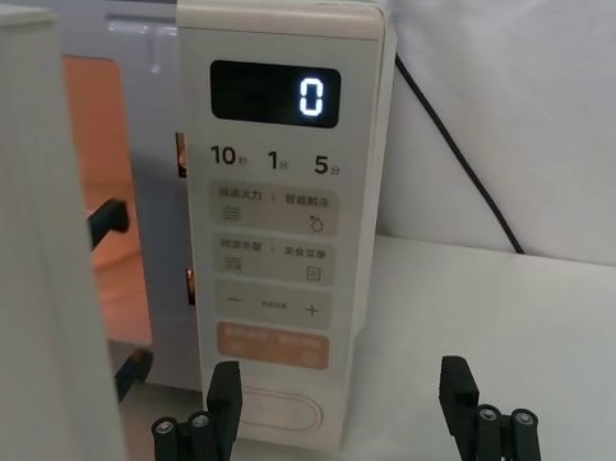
What's the z-distance of the pill-shaped button seen at (273,411) from the camera? (Unit: cm)
Answer: 29.5 cm.
From the camera, how far is the display seen at (276,96)? (Unit: cm)
Answer: 20.4 cm.
How far back from the lens is the point at (475,177)? (Unit: cm)
Answer: I'd estimate 50.0 cm.
Measure the pill-shaped button seen at (273,411) to the display seen at (276,96), straight line. (Unit: cm)
Answer: Roughly 18.4 cm in a straight line.
How far from the camera would you say the orange key seen at (273,347) is? (Unit: cm)
Answer: The depth is 27.0 cm.
What's the spatial distance between the point at (475,177) and the orange key seen at (273,347)? (Unit: cm)
Answer: 31.7 cm or so.
